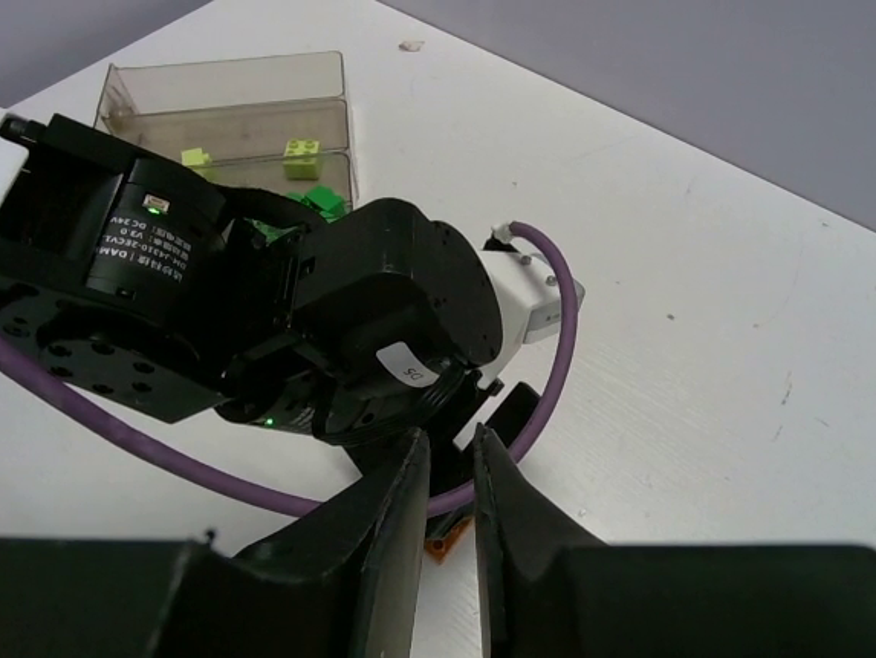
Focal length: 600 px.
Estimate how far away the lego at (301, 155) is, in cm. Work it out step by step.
True size ~ 3.8 cm
Opposite edges: (301, 140), (301, 179)
Apparent size = 179 - 140 = 39 px
Distance from the camera = focal length * true size / apparent size = 600 * 3.8 / 39 = 58.5 cm
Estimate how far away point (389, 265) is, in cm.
19.3
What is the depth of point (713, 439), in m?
0.46
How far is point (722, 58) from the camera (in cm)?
55.6
